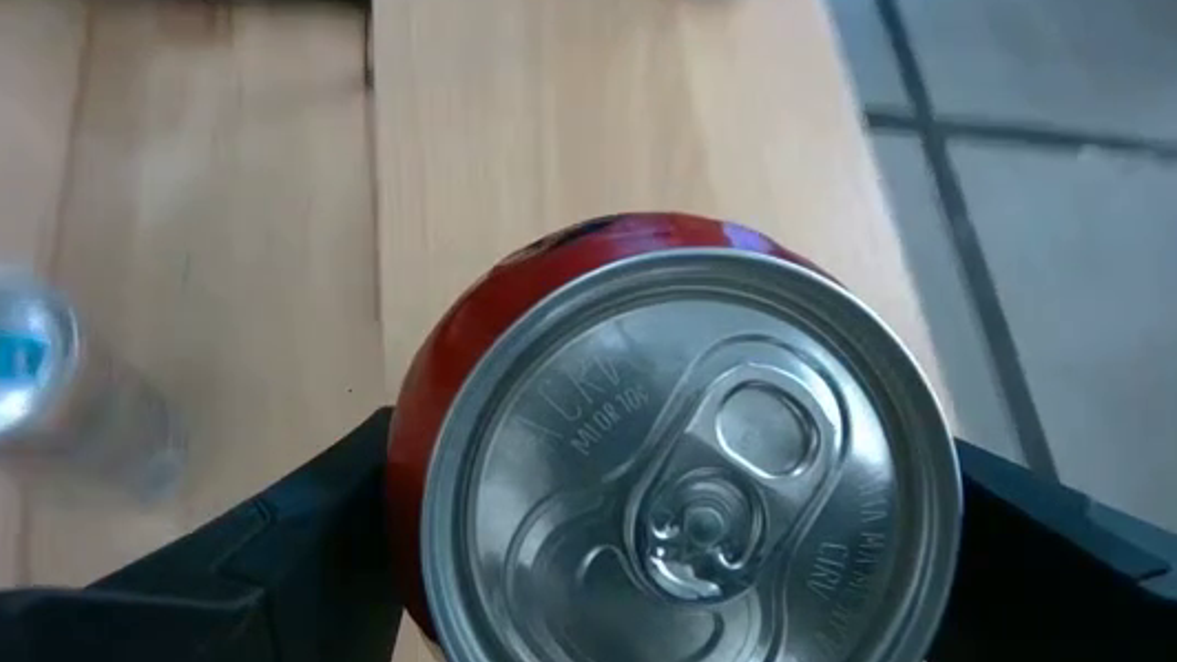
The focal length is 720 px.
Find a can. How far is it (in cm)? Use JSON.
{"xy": [16, 395], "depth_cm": 19.4}
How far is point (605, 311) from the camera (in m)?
0.07
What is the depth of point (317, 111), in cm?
39.9
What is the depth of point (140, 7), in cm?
39.4
